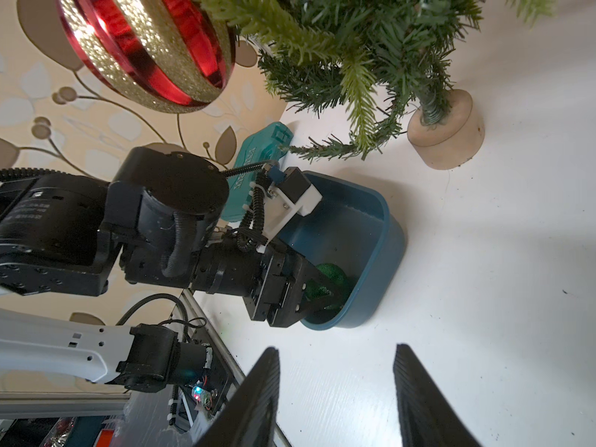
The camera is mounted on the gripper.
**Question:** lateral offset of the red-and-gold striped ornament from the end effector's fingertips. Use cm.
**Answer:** left: 8.4 cm

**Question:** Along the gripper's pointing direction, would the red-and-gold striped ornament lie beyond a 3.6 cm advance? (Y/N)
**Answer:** Y

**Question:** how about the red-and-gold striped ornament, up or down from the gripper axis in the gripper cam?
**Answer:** up

